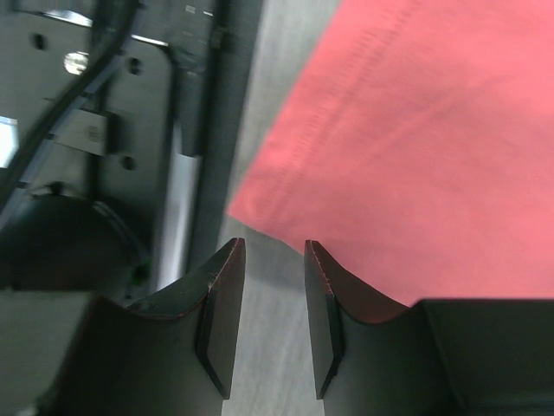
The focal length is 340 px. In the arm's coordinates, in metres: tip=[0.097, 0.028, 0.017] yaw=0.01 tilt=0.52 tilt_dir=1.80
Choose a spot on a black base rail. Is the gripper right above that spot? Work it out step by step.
Black base rail: pixel (112, 130)
Spot straight below the gripper: (275, 235)
Offset right in the picture ≈ -0.072 m
Offset up in the picture ≈ 0.049 m
Picture right, in the arm's axes = (cos(yaw), sin(yaw)) = (cos(0.01), sin(0.01)) = (1.000, 0.010)
Picture up, in the arm's axes = (-sin(yaw), cos(yaw)) = (-0.010, 1.000)
Move = offset right × picture right + offset up × picture up = -0.072 × (1.000, 0.010) + 0.049 × (-0.010, 1.000) = (-0.072, 0.048) m
New position = tip + move = (0.097, 0.028) + (-0.072, 0.048) = (0.025, 0.076) m
Distance to move = √((-0.072)² + 0.048²) = 0.087 m
Lined up (within 0.02 m)? 0.087 ≥ 0.02, so no
